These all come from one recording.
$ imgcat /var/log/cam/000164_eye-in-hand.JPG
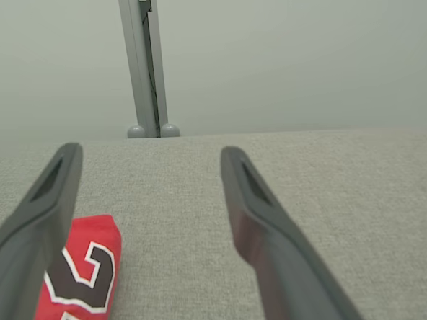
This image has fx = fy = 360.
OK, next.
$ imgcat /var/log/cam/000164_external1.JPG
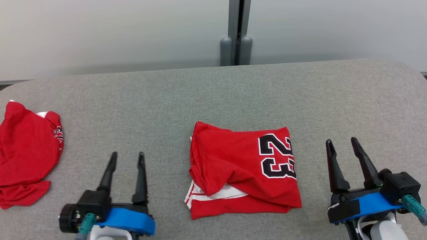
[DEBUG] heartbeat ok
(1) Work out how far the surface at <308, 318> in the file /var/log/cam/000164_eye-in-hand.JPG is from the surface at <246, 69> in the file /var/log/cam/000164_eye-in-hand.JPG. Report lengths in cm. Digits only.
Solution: 63.7
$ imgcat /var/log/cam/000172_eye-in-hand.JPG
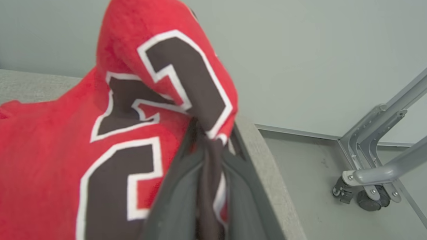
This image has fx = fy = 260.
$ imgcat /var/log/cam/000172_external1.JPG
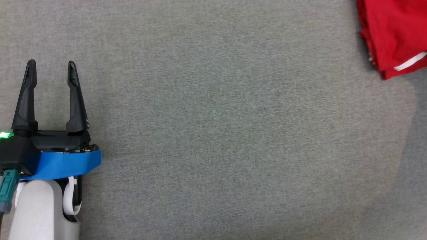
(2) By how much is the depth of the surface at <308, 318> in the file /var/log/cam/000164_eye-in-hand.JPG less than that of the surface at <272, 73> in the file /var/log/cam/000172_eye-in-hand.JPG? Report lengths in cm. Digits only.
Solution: 55.8
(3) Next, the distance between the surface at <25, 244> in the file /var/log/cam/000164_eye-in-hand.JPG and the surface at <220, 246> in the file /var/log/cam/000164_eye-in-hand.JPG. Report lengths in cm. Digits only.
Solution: 20.2
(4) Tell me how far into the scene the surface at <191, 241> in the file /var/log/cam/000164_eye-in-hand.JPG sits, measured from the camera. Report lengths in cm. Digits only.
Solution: 26.6
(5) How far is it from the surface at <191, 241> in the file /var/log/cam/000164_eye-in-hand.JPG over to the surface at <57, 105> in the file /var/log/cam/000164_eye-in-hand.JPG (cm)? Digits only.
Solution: 56.6
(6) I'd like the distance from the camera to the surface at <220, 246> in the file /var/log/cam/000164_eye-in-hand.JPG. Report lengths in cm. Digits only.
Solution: 26.1
